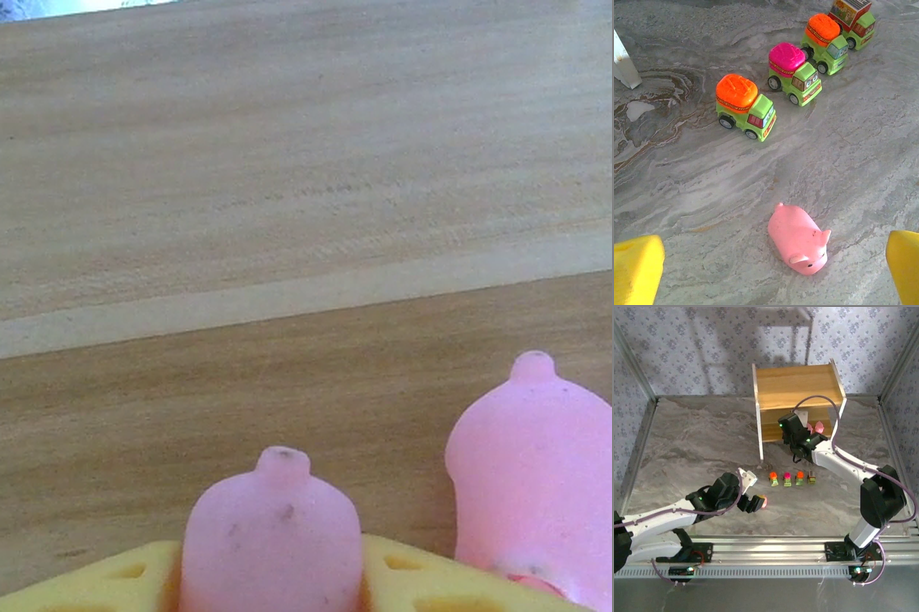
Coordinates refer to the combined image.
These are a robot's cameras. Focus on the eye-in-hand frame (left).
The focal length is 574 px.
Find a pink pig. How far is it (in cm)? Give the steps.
Position in the image: (271, 545)
Edges: (181, 571), (362, 571)
Size in pixels = 362 − 181 = 181 px
Physical size ≈ 2.4 cm
Distance = focal length × physical size / size in pixels = 574 × 2.4 / 181 = 7.6 cm
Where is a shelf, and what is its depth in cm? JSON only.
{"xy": [81, 214], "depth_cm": 14.2}
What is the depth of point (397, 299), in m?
0.13
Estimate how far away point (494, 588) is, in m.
0.07
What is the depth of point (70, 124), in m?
0.16
